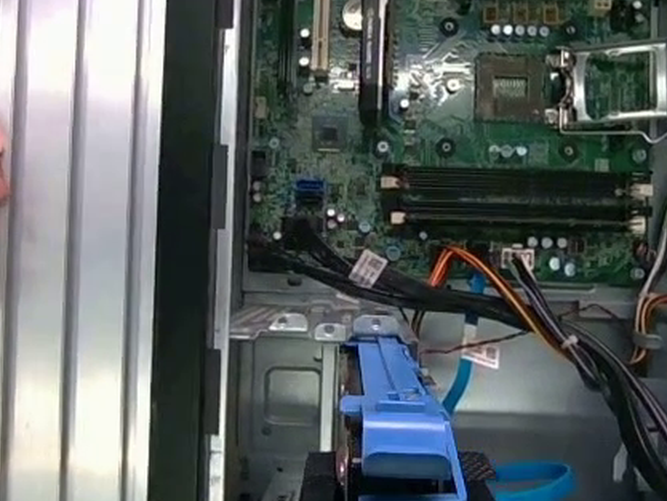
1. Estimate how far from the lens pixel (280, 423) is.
Approx. 40.2 centimetres.
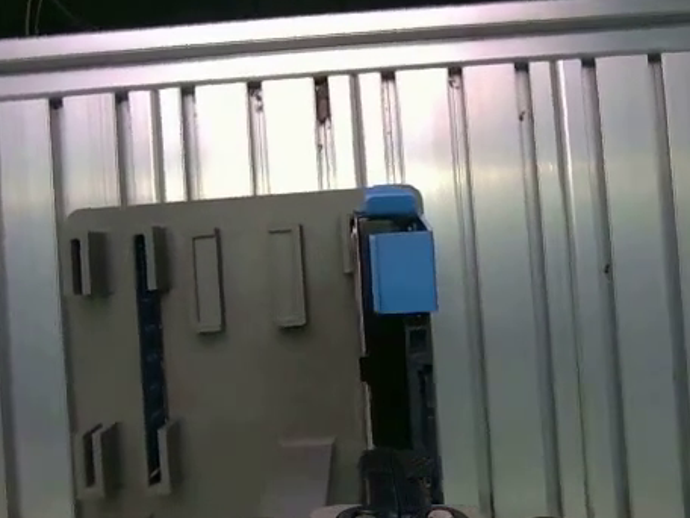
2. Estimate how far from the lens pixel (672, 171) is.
Approx. 35.2 centimetres.
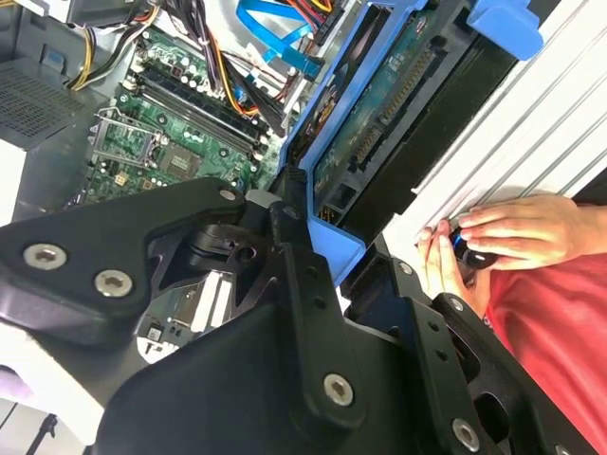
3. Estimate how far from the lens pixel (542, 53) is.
Approx. 39.3 centimetres.
